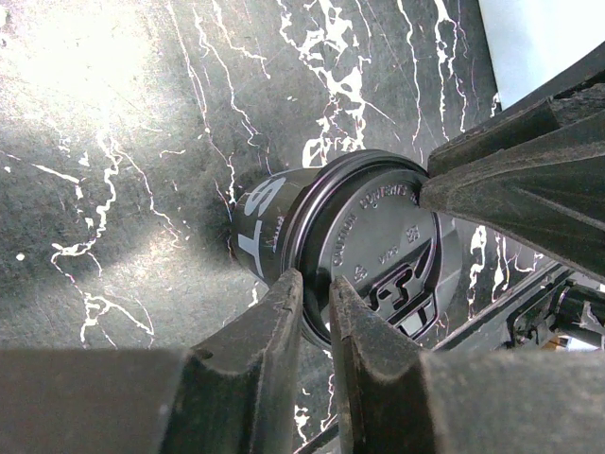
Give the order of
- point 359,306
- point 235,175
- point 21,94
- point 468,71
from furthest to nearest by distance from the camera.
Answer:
point 468,71
point 235,175
point 21,94
point 359,306

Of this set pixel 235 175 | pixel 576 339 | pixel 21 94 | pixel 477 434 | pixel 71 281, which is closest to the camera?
pixel 477 434

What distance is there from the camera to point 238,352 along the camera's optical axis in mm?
76

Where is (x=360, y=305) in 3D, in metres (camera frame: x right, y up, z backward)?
(0.015, -0.020, -0.105)

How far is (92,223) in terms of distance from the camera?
0.663 ft

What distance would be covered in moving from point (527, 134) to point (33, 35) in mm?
203

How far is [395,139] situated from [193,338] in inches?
7.53

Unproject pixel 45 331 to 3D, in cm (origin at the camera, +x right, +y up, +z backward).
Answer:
(-12.3, -5.0, -20.0)

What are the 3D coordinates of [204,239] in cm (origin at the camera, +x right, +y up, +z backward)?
(-5.5, -0.7, -23.3)

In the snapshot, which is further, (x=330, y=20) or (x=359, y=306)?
(x=330, y=20)

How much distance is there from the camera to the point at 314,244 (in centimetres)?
14.9

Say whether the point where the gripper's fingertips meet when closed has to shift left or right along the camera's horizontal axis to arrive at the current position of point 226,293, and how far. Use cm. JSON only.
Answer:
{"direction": "left", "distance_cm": 5.0}

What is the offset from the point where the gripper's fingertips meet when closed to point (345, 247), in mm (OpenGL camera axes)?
(12, 12, -2)

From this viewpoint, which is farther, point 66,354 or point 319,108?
point 319,108

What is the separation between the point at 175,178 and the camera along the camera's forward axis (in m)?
0.22

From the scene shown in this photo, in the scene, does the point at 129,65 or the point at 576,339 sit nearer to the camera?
the point at 129,65

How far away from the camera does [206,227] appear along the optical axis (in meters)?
0.23

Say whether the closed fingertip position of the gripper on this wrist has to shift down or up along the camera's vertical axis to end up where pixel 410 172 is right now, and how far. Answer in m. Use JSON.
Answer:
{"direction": "up", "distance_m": 0.041}

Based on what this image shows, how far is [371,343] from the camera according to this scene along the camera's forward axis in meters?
0.08

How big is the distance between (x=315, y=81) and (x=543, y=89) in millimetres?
142

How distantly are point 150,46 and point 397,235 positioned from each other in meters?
0.15

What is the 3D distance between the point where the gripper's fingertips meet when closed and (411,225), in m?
0.05

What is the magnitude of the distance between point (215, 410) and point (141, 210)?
183 mm

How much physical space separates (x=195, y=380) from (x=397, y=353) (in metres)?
0.05

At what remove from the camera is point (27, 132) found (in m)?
0.18

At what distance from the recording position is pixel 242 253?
20.9cm

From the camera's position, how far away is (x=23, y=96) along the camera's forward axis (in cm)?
17.8
